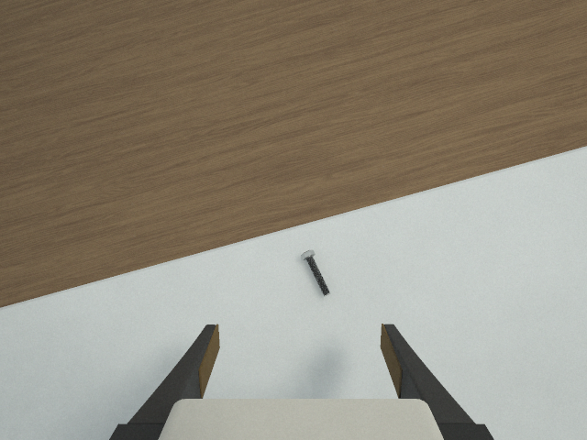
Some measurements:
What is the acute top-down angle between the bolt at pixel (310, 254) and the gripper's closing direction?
65 degrees
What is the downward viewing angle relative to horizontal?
72 degrees
